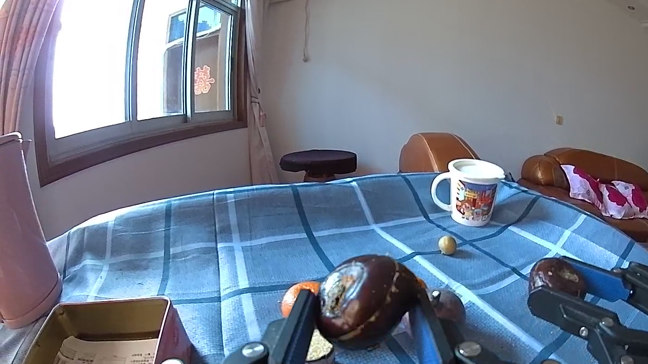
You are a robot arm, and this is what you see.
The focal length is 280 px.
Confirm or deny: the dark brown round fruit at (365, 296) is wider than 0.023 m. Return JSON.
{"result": true}
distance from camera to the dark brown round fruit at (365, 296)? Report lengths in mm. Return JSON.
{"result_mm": 98}
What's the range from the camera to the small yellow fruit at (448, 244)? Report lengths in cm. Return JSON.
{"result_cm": 36.3}
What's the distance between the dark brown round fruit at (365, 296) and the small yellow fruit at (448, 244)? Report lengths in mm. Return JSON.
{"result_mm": 289}
